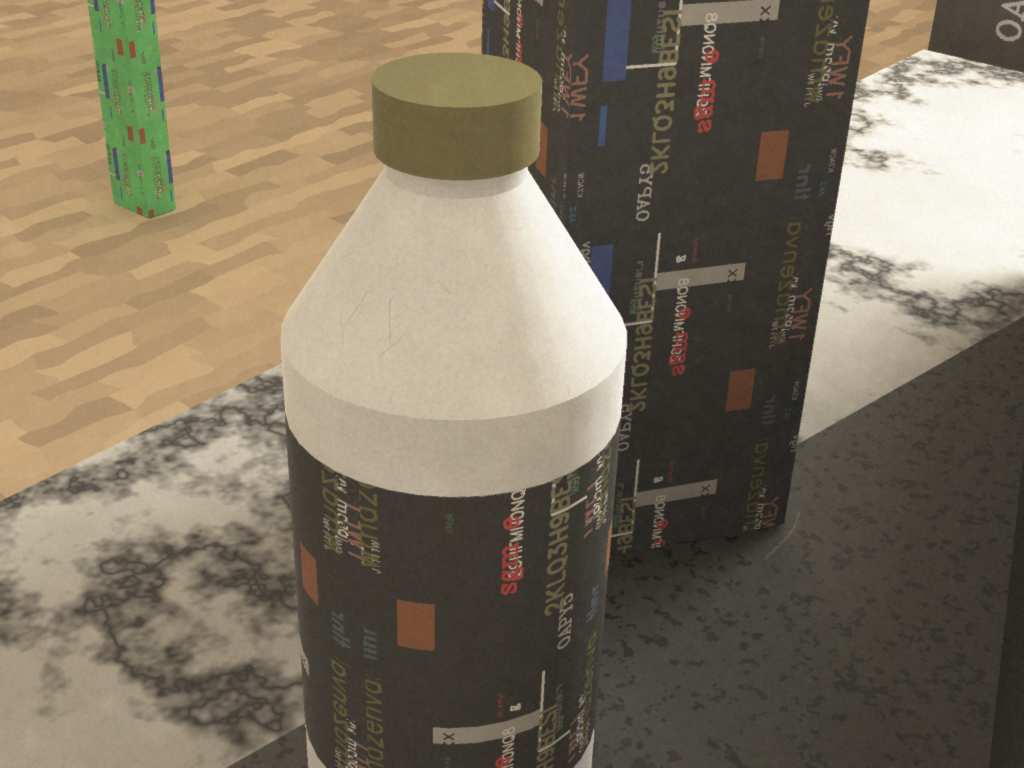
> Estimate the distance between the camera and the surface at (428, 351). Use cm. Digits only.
23.7
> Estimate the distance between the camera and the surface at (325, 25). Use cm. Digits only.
356.8
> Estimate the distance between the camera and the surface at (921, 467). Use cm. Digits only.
43.3
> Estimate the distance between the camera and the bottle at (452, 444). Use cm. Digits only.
23.9
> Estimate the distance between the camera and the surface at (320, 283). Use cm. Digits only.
25.3
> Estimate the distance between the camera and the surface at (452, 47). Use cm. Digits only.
343.8
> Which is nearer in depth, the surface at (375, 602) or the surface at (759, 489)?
surface at (375, 602)
